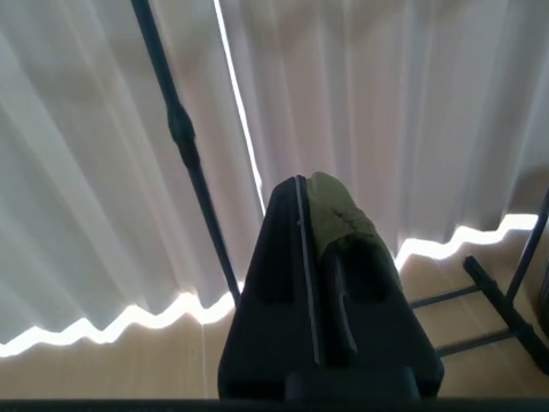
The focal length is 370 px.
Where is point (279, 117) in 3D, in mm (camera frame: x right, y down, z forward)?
(11, -211, 876)

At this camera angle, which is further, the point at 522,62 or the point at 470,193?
the point at 470,193

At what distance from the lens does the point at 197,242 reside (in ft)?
3.446

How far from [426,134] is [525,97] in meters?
0.267

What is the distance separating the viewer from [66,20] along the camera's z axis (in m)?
0.674

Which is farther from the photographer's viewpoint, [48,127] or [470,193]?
[470,193]

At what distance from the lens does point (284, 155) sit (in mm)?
942

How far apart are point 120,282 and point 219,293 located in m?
0.305

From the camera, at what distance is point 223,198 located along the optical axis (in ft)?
3.307

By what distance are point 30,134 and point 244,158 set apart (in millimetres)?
465

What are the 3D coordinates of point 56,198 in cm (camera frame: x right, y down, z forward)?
(-54.2, -1.9, 91.8)

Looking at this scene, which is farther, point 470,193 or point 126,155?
point 470,193

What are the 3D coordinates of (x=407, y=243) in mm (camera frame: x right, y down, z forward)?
(449, 125, 1248)

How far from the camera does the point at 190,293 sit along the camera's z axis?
121.7cm

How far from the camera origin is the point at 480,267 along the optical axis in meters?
1.152

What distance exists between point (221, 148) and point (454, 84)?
589 mm

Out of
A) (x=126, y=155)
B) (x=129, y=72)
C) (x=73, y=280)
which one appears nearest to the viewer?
(x=129, y=72)

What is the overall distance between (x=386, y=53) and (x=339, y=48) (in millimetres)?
104

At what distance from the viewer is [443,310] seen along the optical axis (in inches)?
43.24

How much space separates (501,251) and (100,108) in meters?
1.247

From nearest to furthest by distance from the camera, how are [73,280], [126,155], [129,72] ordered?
1. [129,72]
2. [126,155]
3. [73,280]

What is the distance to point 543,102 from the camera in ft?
3.223

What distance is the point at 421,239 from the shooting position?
124.2 cm
